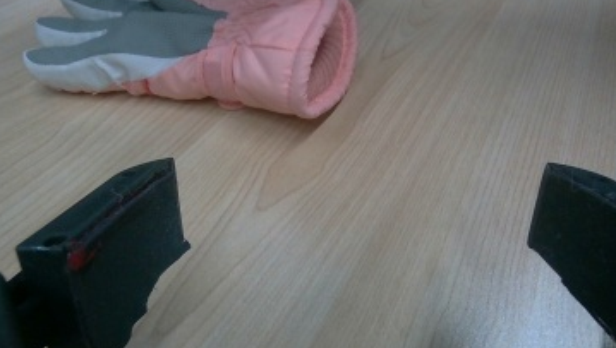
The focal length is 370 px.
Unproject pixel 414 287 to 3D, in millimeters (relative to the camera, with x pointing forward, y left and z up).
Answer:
(130, -37, -40)

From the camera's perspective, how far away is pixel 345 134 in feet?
0.60

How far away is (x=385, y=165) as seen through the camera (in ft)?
0.55

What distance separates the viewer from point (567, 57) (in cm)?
21.3

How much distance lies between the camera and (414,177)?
0.16 metres

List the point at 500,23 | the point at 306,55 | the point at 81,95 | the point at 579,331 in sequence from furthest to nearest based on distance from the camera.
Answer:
1. the point at 500,23
2. the point at 81,95
3. the point at 306,55
4. the point at 579,331

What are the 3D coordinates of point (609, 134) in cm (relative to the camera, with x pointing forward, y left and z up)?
(17.0, -14.4, 1.9)

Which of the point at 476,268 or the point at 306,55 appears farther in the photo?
the point at 306,55

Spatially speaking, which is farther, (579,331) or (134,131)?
(134,131)

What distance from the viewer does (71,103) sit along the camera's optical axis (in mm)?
220

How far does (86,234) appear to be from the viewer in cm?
6.2

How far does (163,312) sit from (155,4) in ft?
0.63

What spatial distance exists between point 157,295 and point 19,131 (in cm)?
14.3

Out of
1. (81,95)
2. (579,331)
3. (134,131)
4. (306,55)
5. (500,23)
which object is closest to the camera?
(579,331)

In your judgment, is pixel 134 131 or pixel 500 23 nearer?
pixel 134 131

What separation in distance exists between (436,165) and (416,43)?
106mm

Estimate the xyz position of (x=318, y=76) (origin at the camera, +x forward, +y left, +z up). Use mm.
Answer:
(190, -5, 50)

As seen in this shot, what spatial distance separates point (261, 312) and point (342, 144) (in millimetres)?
86

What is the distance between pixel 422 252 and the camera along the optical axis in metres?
0.14

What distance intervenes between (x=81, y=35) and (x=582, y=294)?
0.28 metres

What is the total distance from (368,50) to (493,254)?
14.9 centimetres

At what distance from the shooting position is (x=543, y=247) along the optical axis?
0.09 meters

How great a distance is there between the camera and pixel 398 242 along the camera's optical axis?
0.14 meters
